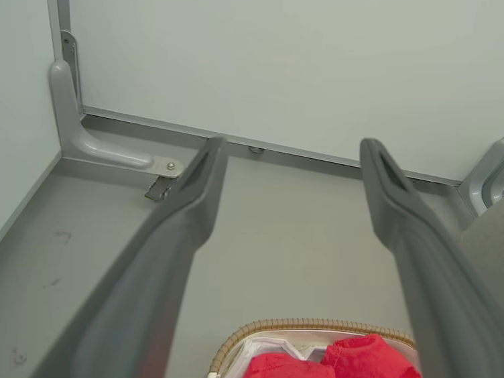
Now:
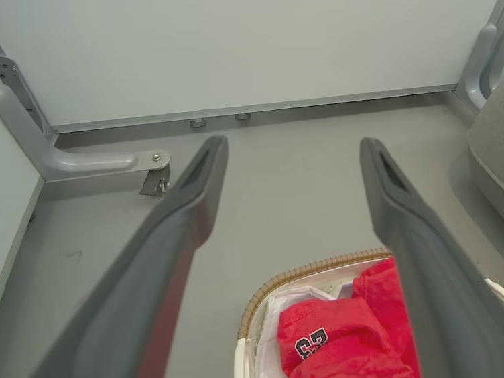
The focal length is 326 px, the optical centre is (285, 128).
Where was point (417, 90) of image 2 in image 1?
[424, 176]
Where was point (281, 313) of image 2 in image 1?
[252, 359]
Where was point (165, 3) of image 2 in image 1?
[228, 34]
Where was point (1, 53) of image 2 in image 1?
[67, 29]
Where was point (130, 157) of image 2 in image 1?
[147, 158]
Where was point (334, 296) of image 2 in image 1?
[304, 356]
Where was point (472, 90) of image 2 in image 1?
[474, 192]
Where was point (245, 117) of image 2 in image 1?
[258, 151]
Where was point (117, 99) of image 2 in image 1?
[152, 101]
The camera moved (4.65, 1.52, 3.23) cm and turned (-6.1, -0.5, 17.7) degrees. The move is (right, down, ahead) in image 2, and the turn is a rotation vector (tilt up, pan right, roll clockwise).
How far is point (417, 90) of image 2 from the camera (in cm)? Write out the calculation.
Same point in image 1: (424, 176)
Lens distortion: small
Without the rotation = (424, 176) rotated by (6.1, 0.5, -17.7) degrees = (430, 97)
Disparity in x = 430 - 417 = 13 px
Pixels from centre = 430 - 285 = 145 px
Depth = (focal length × move right - pixels from centre × move ahead) / disparity = (326 × 4.65 - 145 × 3.23) / 13 = (1515.9 - 468.35) / 13 = 1047.55 / 13 = 80.6 cm
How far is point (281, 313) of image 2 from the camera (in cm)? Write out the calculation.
Same point in image 1: (252, 359)
Lens distortion: too large to triangulate
Depth ≈ 36.2 cm
